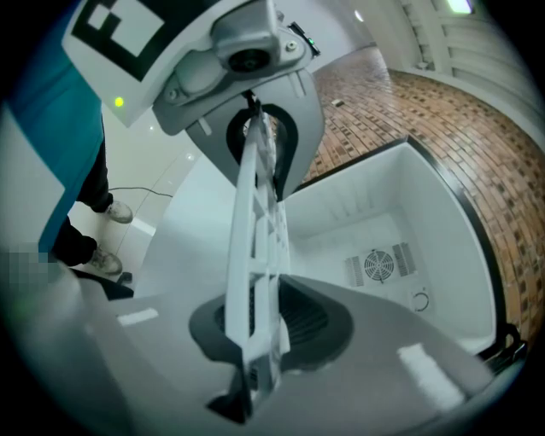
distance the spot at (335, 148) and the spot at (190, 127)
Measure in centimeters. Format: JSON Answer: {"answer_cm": 104.0}
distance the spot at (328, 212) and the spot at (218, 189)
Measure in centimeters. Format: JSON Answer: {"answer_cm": 33.9}
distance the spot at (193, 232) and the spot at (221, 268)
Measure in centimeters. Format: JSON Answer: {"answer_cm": 10.8}
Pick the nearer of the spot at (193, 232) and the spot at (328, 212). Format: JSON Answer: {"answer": "spot at (193, 232)"}
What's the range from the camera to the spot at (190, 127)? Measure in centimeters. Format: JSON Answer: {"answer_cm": 6.4}
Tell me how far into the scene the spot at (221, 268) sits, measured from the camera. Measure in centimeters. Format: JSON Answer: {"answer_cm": 29.3}
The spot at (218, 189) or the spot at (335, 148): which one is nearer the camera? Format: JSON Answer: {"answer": "spot at (218, 189)"}
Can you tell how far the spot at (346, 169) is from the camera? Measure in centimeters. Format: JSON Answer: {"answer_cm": 25.7}
